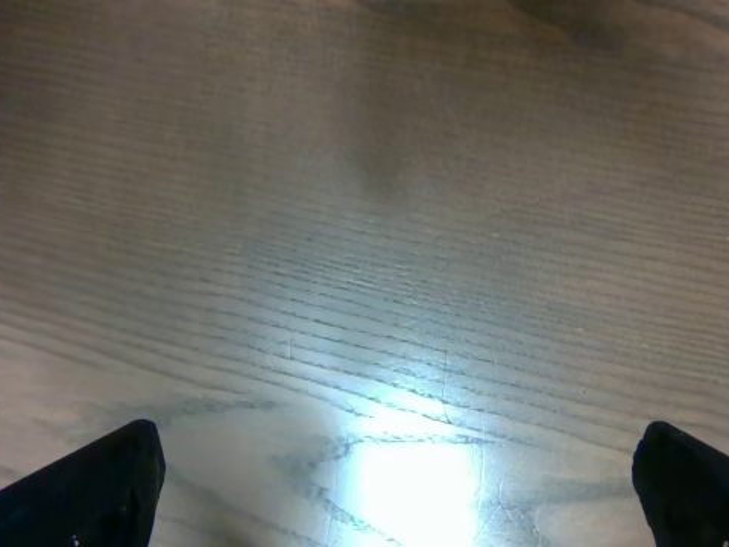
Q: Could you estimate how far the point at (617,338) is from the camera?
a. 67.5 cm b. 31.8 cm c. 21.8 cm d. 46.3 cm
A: c
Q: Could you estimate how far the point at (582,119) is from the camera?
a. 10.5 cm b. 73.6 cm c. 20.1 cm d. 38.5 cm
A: c
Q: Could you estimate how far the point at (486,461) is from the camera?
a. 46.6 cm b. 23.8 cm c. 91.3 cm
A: b
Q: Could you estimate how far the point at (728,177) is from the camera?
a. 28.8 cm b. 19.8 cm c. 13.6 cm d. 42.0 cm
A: b
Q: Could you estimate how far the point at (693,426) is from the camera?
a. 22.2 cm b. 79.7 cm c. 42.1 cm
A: a
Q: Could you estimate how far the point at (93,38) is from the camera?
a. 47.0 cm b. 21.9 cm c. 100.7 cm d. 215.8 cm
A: b
